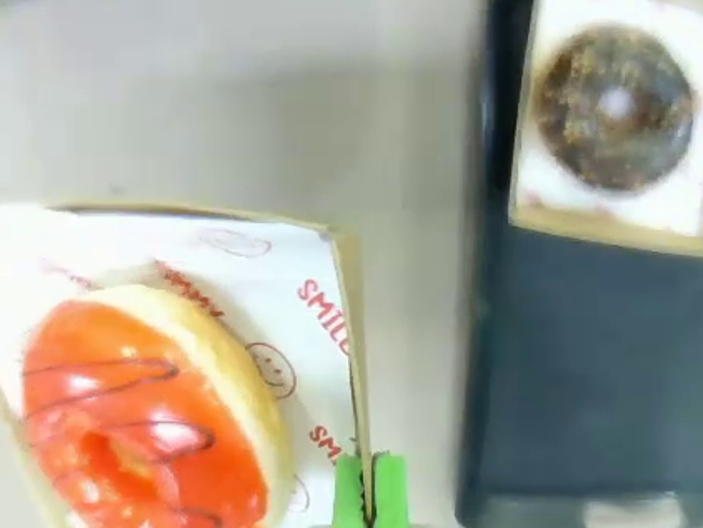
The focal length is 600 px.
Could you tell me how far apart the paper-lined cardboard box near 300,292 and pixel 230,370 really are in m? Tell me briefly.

They're about 0.025 meters apart.

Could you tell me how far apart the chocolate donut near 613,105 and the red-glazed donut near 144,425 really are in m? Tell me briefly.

They're about 0.264 meters apart.

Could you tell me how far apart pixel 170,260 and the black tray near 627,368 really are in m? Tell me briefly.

They're about 0.331 meters apart.

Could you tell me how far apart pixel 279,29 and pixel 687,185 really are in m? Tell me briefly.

They're about 0.248 meters apart.

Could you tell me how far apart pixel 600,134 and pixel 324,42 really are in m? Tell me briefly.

They're about 0.159 meters apart.

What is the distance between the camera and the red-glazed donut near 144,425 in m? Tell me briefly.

Looks like 0.141 meters.

